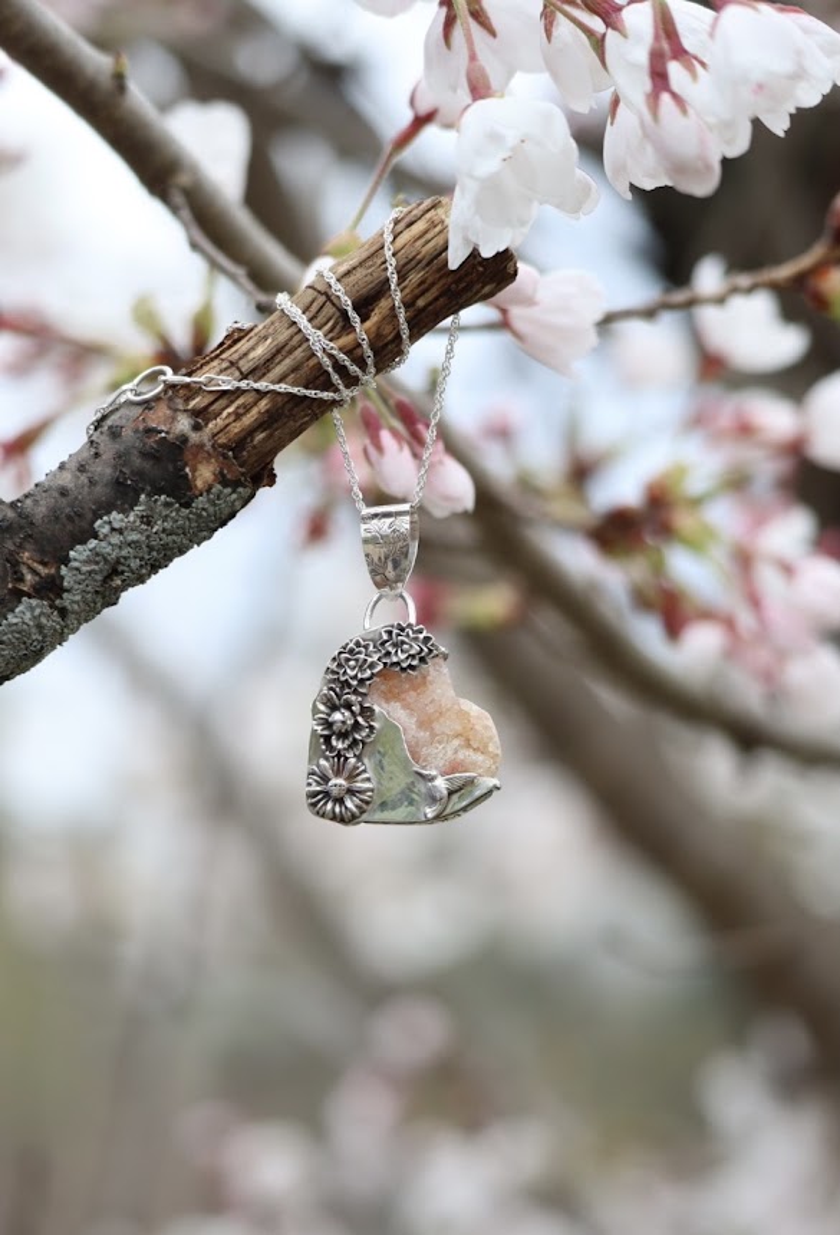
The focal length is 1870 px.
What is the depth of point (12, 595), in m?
0.265
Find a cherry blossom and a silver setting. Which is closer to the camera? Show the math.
Cherry blossom: pixel (513, 174), depth ≈ 25.0 cm
Silver setting: pixel (378, 741), depth ≈ 29.7 cm
Depths: 25.0 < 29.7
Answer: cherry blossom
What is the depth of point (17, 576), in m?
0.266
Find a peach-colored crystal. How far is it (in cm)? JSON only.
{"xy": [438, 721], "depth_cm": 29.9}
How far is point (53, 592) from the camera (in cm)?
26.7
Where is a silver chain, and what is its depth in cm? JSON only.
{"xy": [329, 366], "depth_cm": 26.8}
